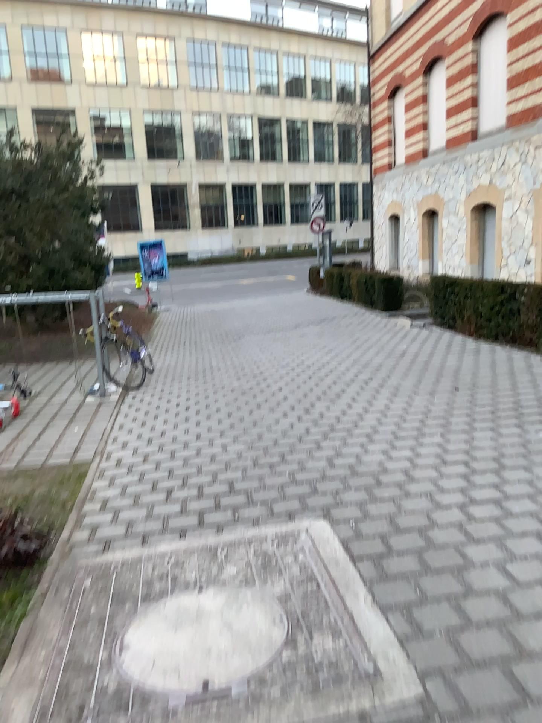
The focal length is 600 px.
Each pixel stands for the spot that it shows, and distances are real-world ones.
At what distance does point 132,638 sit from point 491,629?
1.35 meters

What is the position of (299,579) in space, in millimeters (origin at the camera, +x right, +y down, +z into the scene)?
(129, 988, 2631)

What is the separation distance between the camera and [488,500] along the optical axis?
10.7 feet

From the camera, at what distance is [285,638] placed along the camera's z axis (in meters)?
2.24

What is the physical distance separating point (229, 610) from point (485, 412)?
9.76 ft

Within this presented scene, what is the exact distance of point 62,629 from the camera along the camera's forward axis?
241 cm

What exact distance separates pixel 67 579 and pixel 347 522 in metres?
1.41

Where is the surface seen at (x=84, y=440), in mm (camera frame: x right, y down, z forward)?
(-1503, 706, 4871)

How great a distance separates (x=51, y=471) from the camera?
4191mm

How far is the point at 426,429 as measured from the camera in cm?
447

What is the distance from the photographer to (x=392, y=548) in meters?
2.85

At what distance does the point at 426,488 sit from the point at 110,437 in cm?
267

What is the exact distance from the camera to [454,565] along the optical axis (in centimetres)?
265

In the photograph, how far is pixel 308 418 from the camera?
16.4ft

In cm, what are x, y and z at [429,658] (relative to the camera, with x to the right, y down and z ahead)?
(55, 105, 207)

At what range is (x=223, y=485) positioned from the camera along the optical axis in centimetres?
380

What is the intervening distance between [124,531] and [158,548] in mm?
335
